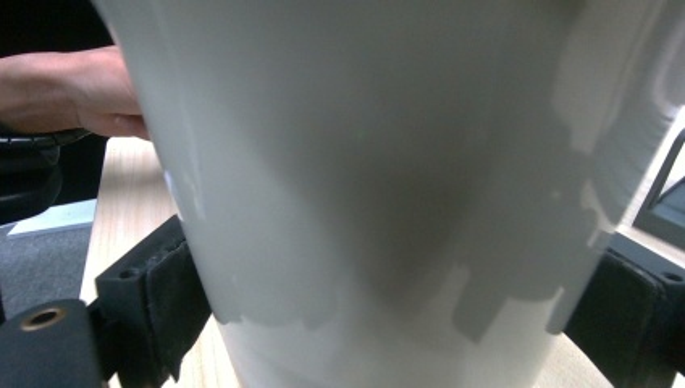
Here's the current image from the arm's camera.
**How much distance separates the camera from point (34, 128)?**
22.0 cm

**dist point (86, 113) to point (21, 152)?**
5.5 cm

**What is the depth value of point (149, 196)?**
24.3 cm

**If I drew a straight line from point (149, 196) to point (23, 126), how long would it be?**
8.2 cm

